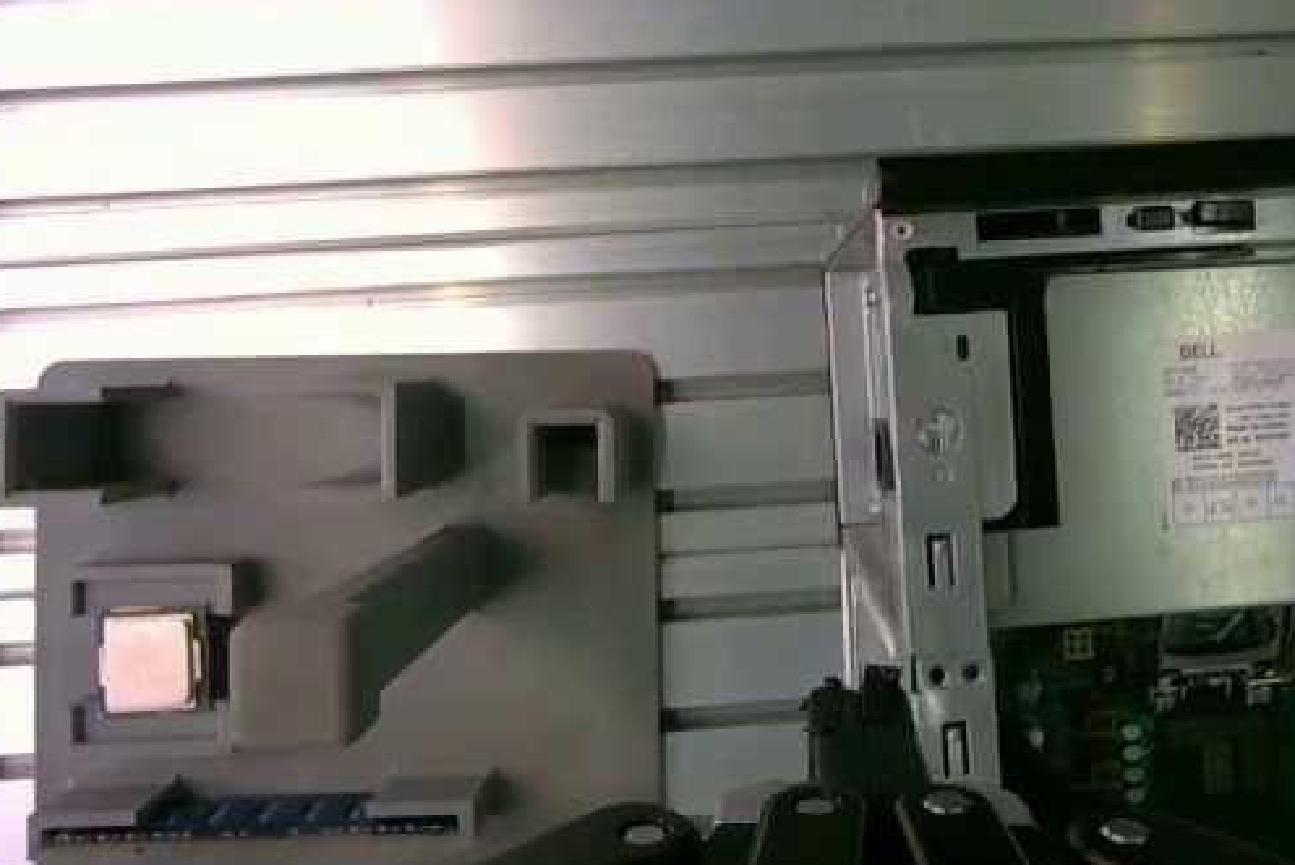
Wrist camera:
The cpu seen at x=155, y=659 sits 14 in from the camera.
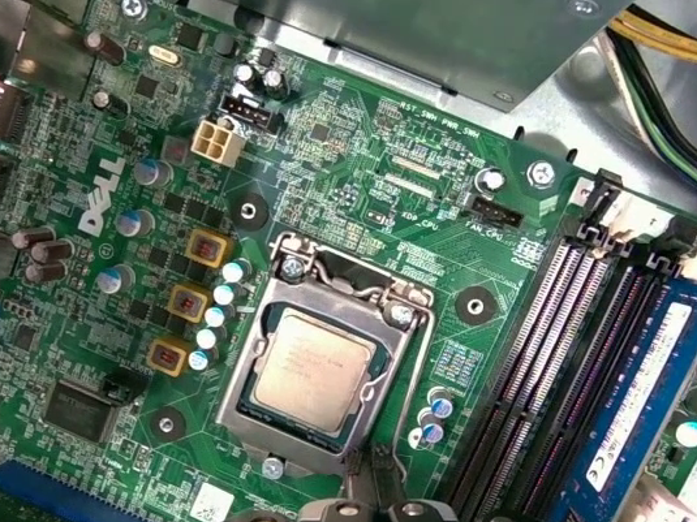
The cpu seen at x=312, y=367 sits 6 in from the camera.
